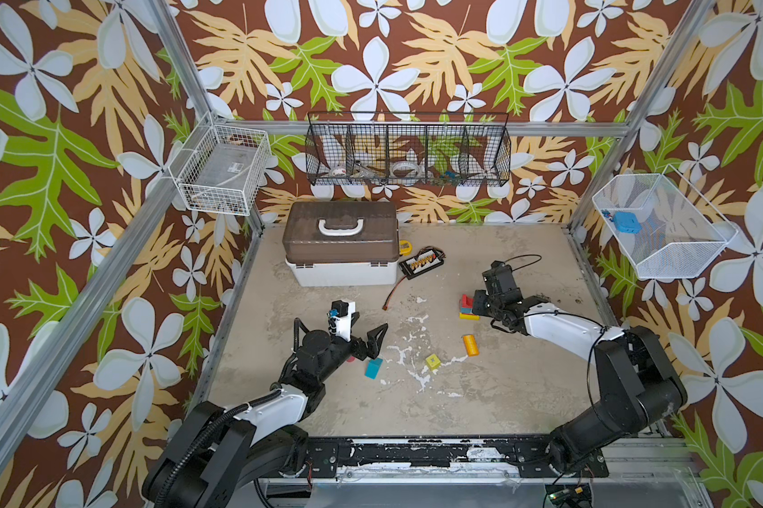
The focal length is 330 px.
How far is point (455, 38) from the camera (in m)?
0.785
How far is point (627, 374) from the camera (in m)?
0.460
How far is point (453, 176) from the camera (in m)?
0.985
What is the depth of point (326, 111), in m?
0.928
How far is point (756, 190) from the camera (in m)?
0.617
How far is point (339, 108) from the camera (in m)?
0.919
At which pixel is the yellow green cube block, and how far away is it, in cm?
(432, 361), 87.6 cm
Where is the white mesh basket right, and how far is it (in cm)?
(680, 233), 78.6 cm
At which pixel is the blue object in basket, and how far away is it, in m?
(627, 222), 0.876 m
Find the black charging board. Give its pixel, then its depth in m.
(428, 258), 1.110 m
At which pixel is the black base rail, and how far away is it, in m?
(486, 455), 0.764 m
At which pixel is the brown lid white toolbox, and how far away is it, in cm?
(344, 244), 89.1 cm
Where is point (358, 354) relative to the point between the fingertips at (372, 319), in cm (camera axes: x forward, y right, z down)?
-8.0, -2.5, 6.6
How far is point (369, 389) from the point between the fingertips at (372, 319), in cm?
19.0
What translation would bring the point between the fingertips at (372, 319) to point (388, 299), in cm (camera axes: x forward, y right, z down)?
18.5, 3.4, -2.8
